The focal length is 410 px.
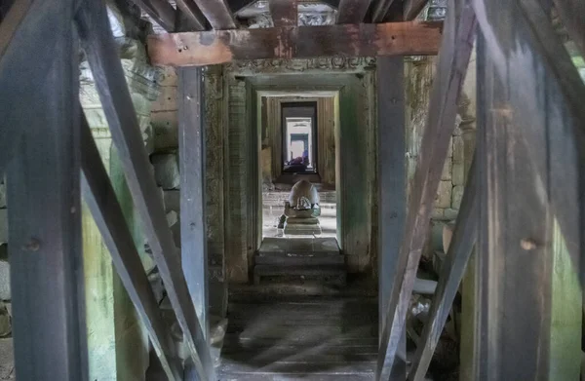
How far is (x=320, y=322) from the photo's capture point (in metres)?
3.65

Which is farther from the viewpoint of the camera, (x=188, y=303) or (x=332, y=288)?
(x=332, y=288)

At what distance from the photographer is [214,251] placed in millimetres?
3822

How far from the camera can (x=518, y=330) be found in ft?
2.68

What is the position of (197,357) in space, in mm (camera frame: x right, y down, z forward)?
(-459, 805, 1994)

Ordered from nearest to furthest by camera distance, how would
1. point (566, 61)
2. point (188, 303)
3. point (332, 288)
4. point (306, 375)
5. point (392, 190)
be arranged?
point (566, 61)
point (188, 303)
point (392, 190)
point (306, 375)
point (332, 288)

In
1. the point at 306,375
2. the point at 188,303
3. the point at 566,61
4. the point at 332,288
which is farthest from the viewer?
the point at 332,288

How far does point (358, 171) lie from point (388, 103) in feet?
7.49

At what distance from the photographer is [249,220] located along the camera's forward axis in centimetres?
433

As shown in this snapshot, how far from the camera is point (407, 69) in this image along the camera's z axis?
140 inches

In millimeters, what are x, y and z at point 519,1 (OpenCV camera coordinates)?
(414, -345, 753)

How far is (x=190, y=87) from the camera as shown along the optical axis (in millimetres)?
2215

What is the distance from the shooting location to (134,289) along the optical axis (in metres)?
1.34

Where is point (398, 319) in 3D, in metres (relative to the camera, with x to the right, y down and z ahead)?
(0.44, 0.54, 1.73)

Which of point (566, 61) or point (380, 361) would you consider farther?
point (380, 361)

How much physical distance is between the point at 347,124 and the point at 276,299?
1971 millimetres

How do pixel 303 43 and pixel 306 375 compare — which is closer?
pixel 303 43

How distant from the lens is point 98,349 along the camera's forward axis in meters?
2.15

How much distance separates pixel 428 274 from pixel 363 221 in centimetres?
111

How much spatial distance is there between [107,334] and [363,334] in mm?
2026

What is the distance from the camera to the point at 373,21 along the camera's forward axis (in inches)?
81.0

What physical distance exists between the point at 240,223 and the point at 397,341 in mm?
2518

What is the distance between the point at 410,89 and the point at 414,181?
8.15 ft
